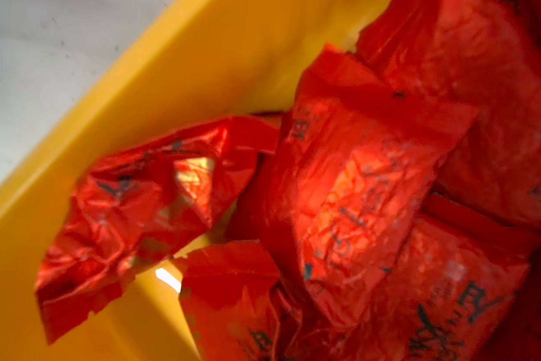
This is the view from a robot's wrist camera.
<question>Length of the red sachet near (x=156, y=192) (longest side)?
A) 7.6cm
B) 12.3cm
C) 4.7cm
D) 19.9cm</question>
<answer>A) 7.6cm</answer>
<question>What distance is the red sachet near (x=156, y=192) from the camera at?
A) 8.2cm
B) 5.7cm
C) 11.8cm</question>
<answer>A) 8.2cm</answer>
